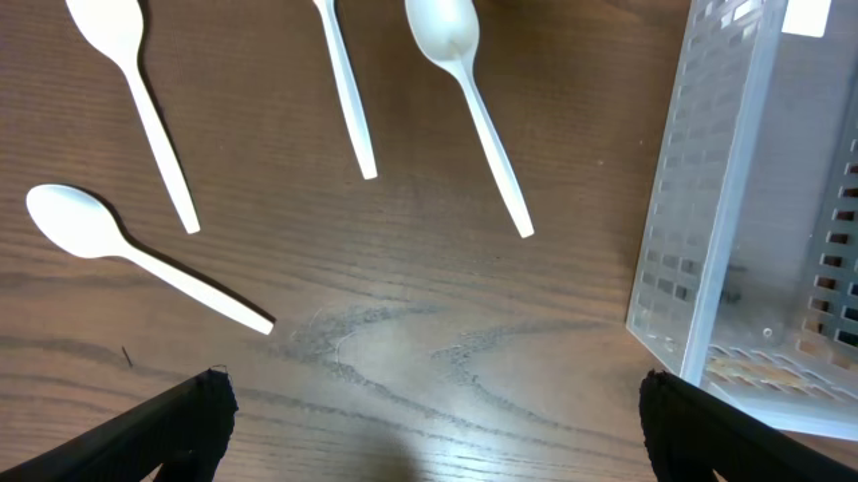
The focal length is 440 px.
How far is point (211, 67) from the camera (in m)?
0.26
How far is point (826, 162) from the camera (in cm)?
26.2
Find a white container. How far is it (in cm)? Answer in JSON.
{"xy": [743, 308], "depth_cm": 27.1}
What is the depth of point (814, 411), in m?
0.20
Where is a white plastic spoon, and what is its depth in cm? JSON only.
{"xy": [73, 218], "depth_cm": 26.4}
